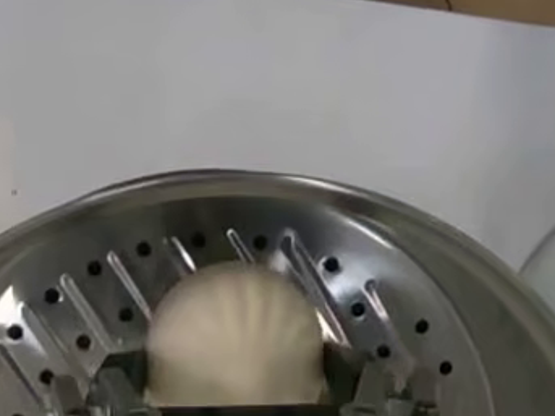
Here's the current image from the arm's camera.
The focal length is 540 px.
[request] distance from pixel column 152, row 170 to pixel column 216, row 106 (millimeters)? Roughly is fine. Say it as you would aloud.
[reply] Sixty-five millimetres.
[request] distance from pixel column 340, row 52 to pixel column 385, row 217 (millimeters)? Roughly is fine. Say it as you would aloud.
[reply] Two hundred forty-seven millimetres.
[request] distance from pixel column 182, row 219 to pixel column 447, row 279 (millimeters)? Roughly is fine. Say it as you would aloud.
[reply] One hundred twenty-two millimetres.
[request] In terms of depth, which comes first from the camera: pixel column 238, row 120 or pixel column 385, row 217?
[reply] Pixel column 385, row 217.
